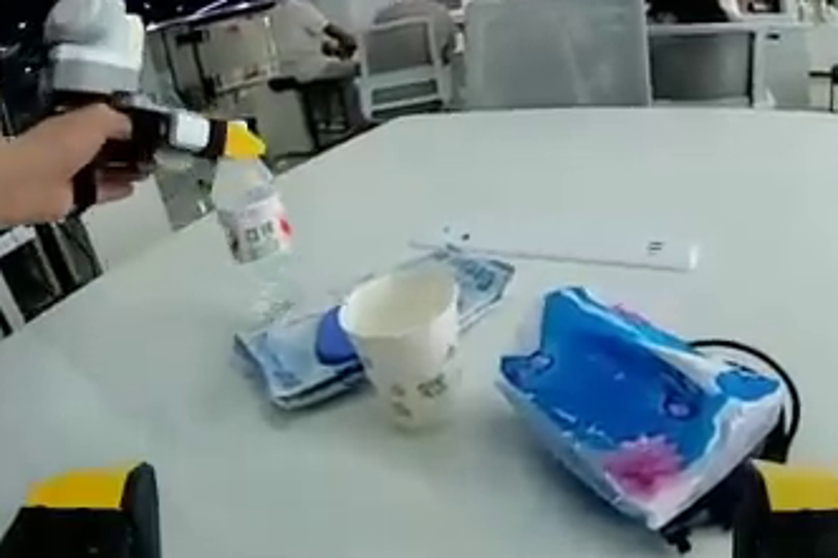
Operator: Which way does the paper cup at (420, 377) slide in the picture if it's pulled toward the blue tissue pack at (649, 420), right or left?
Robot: Right
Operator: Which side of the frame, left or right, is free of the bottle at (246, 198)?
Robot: Right
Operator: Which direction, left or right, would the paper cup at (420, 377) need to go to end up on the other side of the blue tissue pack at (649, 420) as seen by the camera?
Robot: Right
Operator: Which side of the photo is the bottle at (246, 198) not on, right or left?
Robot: Right
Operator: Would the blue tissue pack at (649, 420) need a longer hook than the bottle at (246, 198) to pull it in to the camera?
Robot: No
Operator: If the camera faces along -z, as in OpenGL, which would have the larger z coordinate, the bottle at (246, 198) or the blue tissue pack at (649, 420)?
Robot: The blue tissue pack
